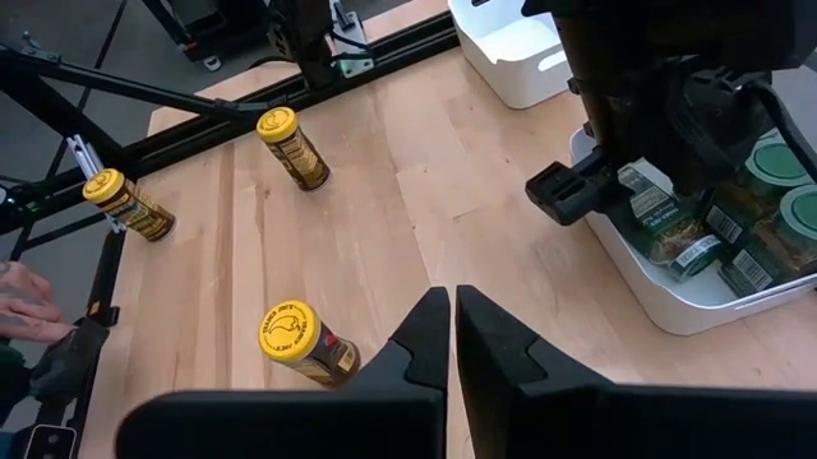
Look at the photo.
> For someone opposite the camera, to bring the green-lidded spice jar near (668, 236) closer to the yellow lid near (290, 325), should I say move it to your left or right? Return JSON.
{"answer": "right"}
> True or false: from the camera, it is false that the green-lidded spice jar is left of the yellow lid? Return JSON.
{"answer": "true"}
> Turn the image a quarter turn counterclockwise. Which of the green-lidded spice jar or the yellow lid would then be further right? Return JSON.
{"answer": "the yellow lid"}
